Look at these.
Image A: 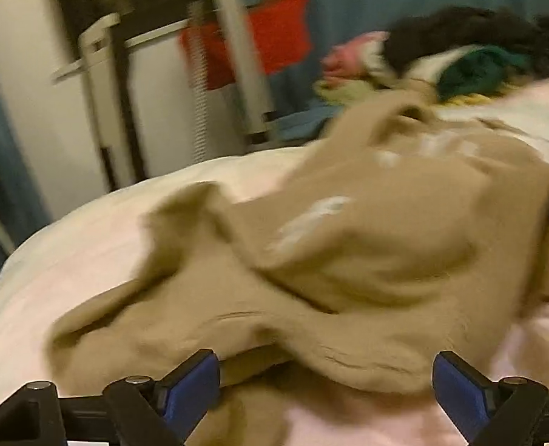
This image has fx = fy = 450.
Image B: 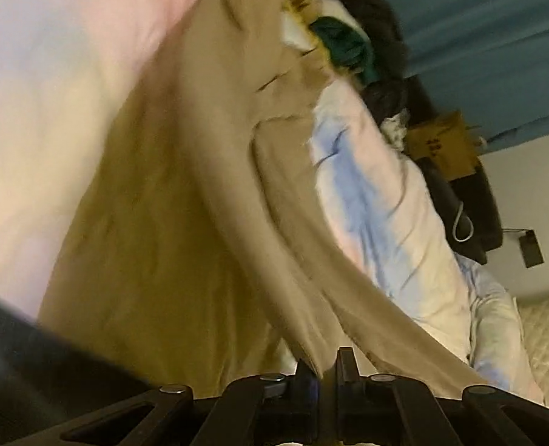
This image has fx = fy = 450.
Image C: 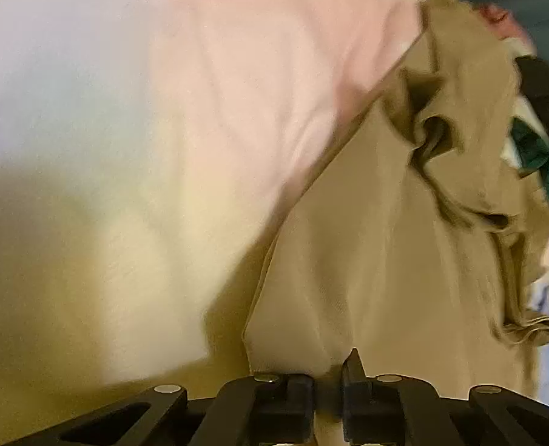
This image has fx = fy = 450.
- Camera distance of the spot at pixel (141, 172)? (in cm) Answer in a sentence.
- The camera is 13.7 cm from the spot at pixel (141, 172).
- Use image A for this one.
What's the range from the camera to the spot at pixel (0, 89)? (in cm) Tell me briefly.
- Looks like 144.5 cm.
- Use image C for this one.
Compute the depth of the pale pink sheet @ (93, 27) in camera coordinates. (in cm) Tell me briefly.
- Close to 13.3 cm.
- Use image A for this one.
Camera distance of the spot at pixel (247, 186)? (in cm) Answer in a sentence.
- The spot at pixel (247, 186) sits about 41.9 cm away.
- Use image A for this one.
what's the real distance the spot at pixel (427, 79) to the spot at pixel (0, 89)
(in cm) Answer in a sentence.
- I'd say 151.1 cm.
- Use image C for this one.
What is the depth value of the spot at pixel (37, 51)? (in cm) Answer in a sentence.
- The camera is 11.7 cm from the spot at pixel (37, 51).
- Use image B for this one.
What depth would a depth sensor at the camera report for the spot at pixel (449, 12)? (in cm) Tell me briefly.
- Close to 158.6 cm.
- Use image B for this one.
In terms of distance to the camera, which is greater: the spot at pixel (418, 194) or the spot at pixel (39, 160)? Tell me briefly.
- Probably the spot at pixel (418, 194).
